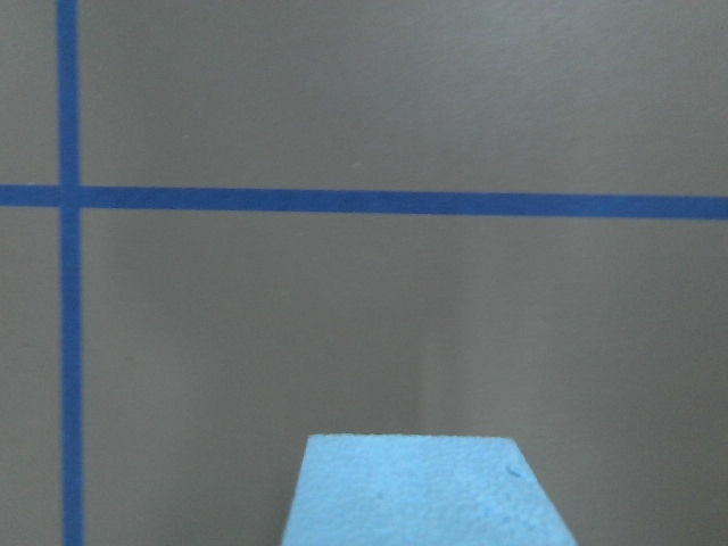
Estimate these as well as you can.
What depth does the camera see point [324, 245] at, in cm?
Approximately 22.4 centimetres
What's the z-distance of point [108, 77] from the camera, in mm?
Approximately 228 millimetres
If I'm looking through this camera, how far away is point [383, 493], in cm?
Approximately 12.4 centimetres
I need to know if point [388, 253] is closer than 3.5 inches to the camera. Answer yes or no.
No
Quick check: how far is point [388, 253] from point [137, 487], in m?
Approximately 0.151 metres
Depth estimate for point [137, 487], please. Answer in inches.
Approximately 9.0 inches
